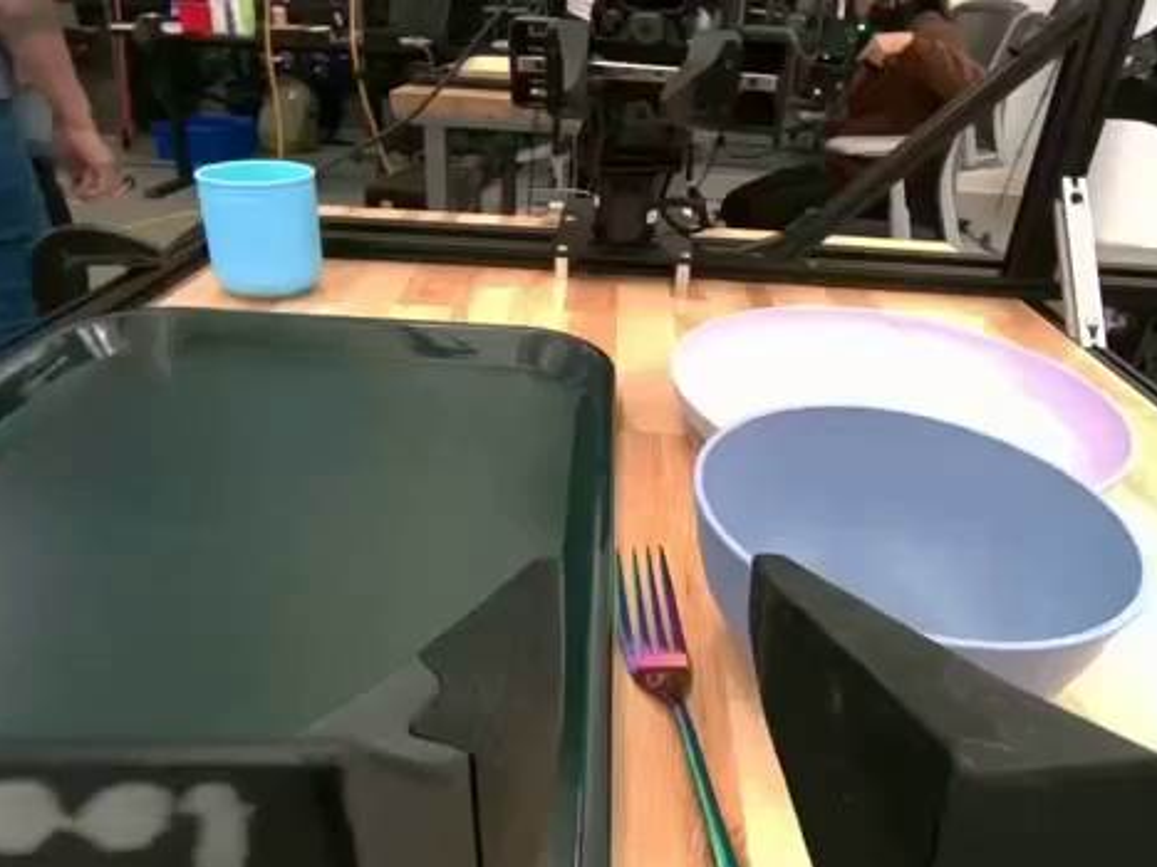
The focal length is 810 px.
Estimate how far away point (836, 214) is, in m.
0.73
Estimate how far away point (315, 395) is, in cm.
48.7
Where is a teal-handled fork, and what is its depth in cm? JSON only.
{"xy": [657, 657], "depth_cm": 29.6}
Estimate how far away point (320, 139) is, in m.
4.12
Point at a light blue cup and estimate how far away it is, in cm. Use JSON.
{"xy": [258, 224], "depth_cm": 59.5}
